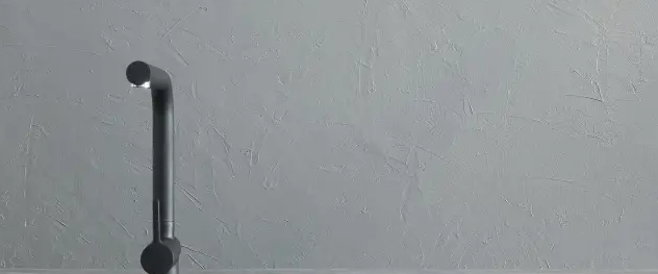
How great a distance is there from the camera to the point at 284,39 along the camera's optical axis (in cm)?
146

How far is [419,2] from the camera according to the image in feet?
4.72

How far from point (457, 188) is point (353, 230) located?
175mm

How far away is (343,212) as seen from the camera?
1.47m

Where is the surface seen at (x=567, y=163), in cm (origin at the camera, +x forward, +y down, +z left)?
(144, 4, -37)

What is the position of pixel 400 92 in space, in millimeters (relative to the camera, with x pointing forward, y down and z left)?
(1447, -69, -110)

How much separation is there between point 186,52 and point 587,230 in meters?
0.68

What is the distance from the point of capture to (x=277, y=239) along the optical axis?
1.48 metres

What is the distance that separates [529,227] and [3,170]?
0.81m

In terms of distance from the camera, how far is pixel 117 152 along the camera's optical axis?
1483 millimetres

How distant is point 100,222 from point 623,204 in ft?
2.65

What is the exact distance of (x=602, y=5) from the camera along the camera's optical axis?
4.65 ft

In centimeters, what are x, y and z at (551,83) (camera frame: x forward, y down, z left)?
(143, -8, -34)

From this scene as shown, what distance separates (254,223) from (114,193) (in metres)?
0.22

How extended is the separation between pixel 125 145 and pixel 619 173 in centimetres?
76

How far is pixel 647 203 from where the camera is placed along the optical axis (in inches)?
56.4

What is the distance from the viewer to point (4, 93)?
149cm

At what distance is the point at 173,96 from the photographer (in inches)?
53.6
